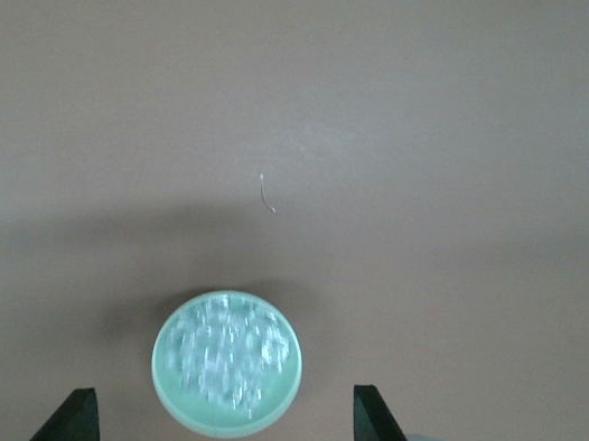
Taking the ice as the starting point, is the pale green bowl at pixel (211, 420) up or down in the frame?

Down.

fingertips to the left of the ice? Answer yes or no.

No.

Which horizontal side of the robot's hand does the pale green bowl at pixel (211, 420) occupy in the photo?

Left.

